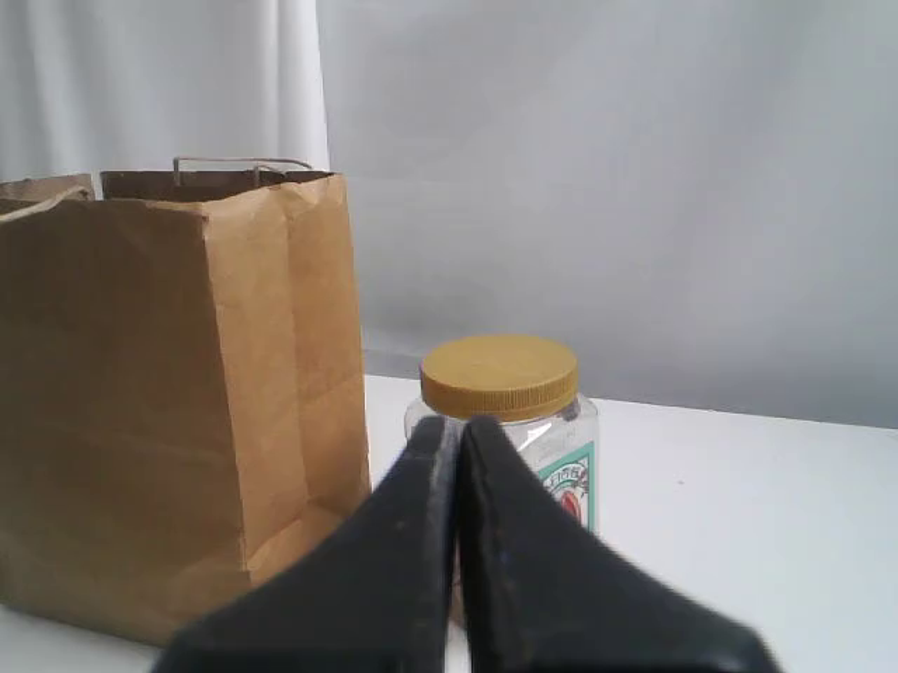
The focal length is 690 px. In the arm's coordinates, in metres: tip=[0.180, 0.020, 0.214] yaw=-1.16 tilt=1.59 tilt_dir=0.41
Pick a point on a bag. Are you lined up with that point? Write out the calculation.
Bag: pixel (170, 393)
Spot straight below the gripper: below the image
Error right in the image: about -0.144 m
Error up in the image: about 0.221 m
Image right, in the arm's axes = (cos(yaw), sin(yaw)) = (cos(-1.16), sin(-1.16)) = (0.399, -0.917)
Image up, in the arm's axes = (-sin(yaw), cos(yaw)) = (0.917, 0.399)
Move = error right * image right + error up * image up = -0.144 * (0.399, -0.917) + 0.221 * (0.917, 0.399) = (0.145, 0.220) m
Goal = tip + move = (0.180, 0.020) + (0.145, 0.220) = (0.325, 0.240) m
Length of the move = sqrt(0.145^2 + 0.220^2) = 0.263 m
Lined up (within 0.02 m)? 0.263 >= 0.02, so no
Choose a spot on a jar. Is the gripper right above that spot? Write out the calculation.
Jar: pixel (510, 407)
Spot straight below the gripper: below the image
Error right in the image: about 0.030 m
Error up in the image: about 0.222 m
Image right, in the arm's axes = (cos(yaw), sin(yaw)) = (cos(-1.16), sin(-1.16)) = (0.399, -0.917)
Image up, in the arm's axes = (-sin(yaw), cos(yaw)) = (0.917, 0.399)
Move = error right * image right + error up * image up = 0.030 * (0.399, -0.917) + 0.222 * (0.917, 0.399) = (0.216, 0.061) m
Goal = tip + move = (0.180, 0.020) + (0.216, 0.061) = (0.396, 0.081) m
Length of the move = sqrt(0.216^2 + 0.061^2) = 0.224 m
Lined up (within 0.02 m)? 0.224 >= 0.02, so no
